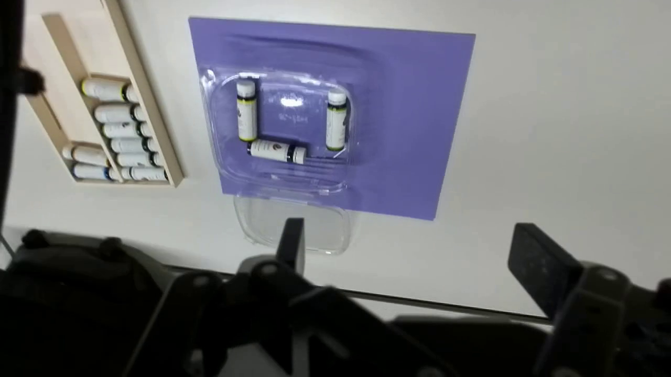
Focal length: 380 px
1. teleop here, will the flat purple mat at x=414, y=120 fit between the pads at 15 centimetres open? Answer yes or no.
No
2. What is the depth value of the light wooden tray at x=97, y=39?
About 49 centimetres
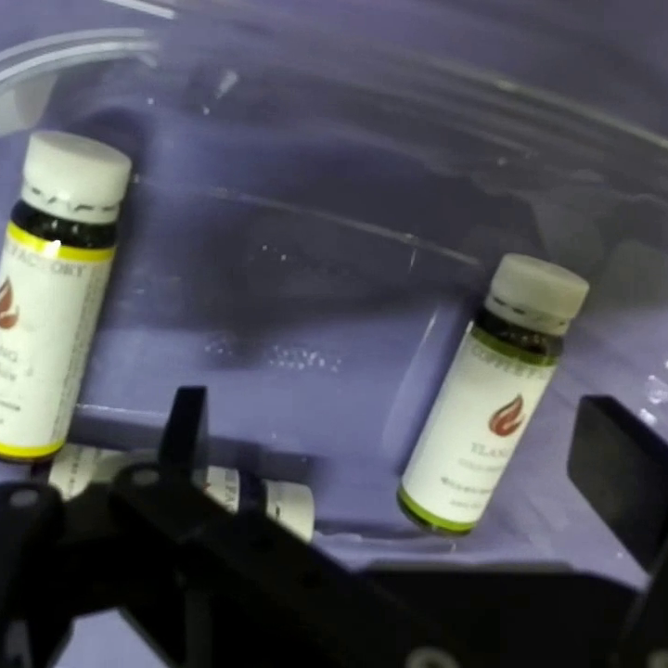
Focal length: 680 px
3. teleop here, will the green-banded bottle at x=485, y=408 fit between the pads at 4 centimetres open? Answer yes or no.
Yes
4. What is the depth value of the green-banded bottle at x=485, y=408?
About 18 centimetres
